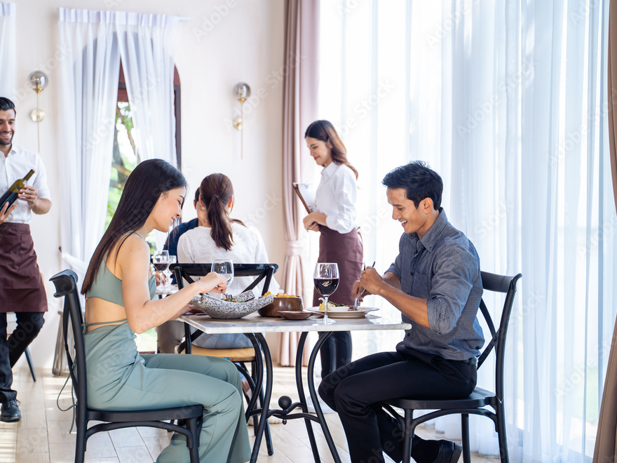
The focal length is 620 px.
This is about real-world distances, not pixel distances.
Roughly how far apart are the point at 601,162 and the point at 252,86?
3.40 metres

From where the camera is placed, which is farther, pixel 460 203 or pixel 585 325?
pixel 460 203

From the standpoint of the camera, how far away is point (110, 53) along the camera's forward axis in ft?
15.9

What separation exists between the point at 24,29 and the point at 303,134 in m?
2.25

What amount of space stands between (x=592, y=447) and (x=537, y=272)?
669 mm

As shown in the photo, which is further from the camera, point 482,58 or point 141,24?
point 141,24

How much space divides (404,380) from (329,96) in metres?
3.16

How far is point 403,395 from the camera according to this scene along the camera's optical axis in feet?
6.32

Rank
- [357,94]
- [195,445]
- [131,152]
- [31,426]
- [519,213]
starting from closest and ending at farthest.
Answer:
[195,445] → [519,213] → [31,426] → [357,94] → [131,152]

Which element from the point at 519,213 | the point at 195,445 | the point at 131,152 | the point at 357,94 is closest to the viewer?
the point at 195,445

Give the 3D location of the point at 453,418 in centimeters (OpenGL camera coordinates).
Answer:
(68, -87, -288)

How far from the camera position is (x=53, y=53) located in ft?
15.5

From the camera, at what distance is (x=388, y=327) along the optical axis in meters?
1.76

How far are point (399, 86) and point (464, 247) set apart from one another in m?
1.96

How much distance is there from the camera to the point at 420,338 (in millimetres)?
2092

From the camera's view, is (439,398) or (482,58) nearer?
(439,398)

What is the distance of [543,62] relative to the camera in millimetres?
2437

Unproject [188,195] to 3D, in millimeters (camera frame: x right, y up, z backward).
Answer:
(-967, 292, -4995)

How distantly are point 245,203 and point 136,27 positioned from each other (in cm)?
163

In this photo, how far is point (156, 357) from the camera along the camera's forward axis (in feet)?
6.82

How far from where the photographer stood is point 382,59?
385 centimetres

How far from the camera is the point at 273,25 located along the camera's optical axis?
5.13 meters

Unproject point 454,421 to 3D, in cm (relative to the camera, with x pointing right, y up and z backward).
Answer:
(68, -89, -289)
